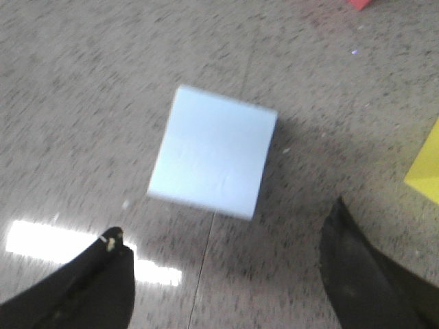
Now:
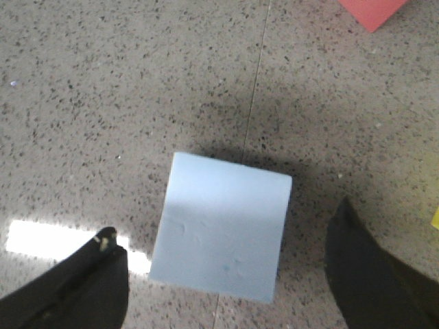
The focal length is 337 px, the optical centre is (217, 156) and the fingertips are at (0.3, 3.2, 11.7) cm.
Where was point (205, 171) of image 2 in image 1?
[203, 106]
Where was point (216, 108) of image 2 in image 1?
[216, 69]
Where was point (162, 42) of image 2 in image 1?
[175, 8]
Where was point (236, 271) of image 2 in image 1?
[224, 187]
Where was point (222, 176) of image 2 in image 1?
[217, 111]
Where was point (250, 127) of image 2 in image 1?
[245, 88]
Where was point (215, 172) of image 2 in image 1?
[211, 108]
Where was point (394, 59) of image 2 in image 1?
[377, 35]
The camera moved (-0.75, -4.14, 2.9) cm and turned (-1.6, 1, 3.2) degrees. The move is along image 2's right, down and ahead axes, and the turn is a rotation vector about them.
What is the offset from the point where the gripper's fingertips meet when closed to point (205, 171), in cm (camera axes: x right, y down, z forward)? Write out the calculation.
In image 1: (203, 106)
Lens distortion: small
Without the rotation = (203, 106) rotated by (1.6, -1, -3.2) degrees = (194, 97)
Disparity in y = 97 - 171 = -74 px
Pixels from centre = 97 - 156 = -59 px
Depth = (focal length * move down - pixels from centre * move ahead) / disparity = (337 * (-4.14) - (-59) * 2.9) / (-74) = (-1395.18 - (-171.1)) / (-74) = -1224.08 / (-74) = 16.5 cm
Right of the camera = (x - centre x) * depth / focal length = (205 - 217) * 16.5 / 337 = -0.6 cm
Down from the camera = (y - centre y) * depth / focal length = (171 - 156) * 16.5 / 337 = 0.7 cm
Offset = (right, down, depth) - fingertips = (-0.6, 0.7, 16.5) - (0.3, 3.2, 11.7) = (-0.9, -2.5, 4.8) cm
If I closed now, would that point be between the fingertips? no
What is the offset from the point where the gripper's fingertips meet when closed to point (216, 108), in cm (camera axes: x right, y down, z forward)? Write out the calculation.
In image 1: (216, 69)
Lens distortion: small
Without the rotation = (216, 69) rotated by (1.6, -1, -3.2) degrees = (205, 59)
Disparity in y = 59 - 108 = -49 px
Pixels from centre = 59 - 156 = -97 px
Depth = (focal length * move down - pixels from centre * move ahead) / disparity = (337 * (-4.14) - (-97) * 2.9) / (-49) = (-1395.18 - (-281.3)) / (-49) = -1113.88 / (-49) = 22.7 cm
Right of the camera = (x - centre x) * depth / focal length = (216 - 217) * 22.7 / 337 = -0.1 cm
Down from the camera = (y - centre y) * depth / focal length = (108 - 156) * 22.7 / 337 = -3.2 cm
Offset = (right, down, depth) - fingertips = (-0.1, -3.2, 22.7) - (0.3, 3.2, 11.7) = (-0.4, -6.4, 11.0) cm
If I closed now, would that point be between the fingertips? no
